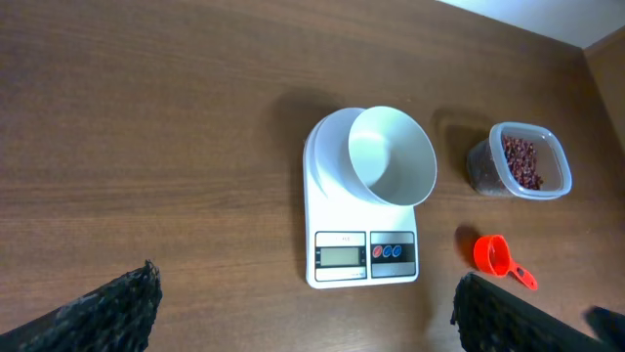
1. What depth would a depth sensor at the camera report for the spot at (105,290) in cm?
7.6 centimetres
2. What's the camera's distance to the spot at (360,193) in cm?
34.6 centimetres
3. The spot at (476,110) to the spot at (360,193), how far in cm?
37.5 centimetres
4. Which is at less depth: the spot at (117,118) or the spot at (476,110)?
The spot at (117,118)
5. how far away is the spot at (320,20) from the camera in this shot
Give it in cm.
49.5 centimetres
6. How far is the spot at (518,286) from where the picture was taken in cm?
49.4 centimetres
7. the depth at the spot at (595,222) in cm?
63.6 centimetres
